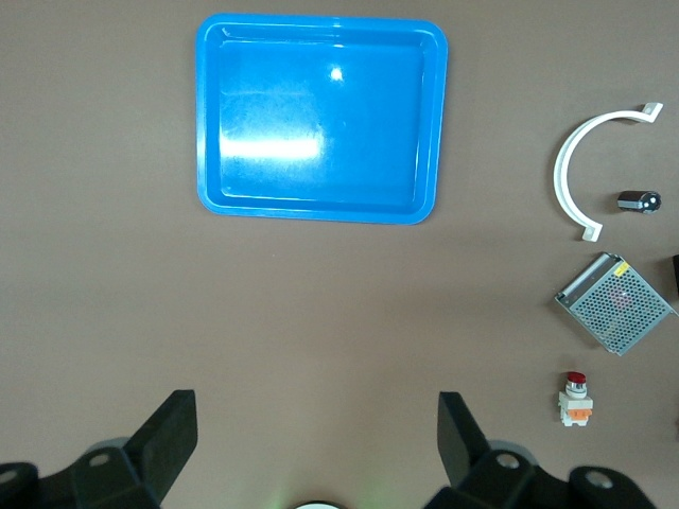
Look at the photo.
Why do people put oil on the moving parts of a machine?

Oil reduces friction between the parts, so they run smoothly and wear out more slowly.

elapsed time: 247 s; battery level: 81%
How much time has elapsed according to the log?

247 s

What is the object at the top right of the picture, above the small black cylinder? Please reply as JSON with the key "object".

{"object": "curved white bracket-like part"}

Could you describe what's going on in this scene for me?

A shallow blue tray sits empty on a plain brownish-grey surface, seen from above. Along the right side are a curved white part, a small black cylinder, a metal box with a perforated cover and a small red-topped push button. Two dark gripper fingers reach in from the bottom corners.

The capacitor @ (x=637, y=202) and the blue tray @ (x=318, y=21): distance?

19.1 inches

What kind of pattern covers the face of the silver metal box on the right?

A grid of small holes

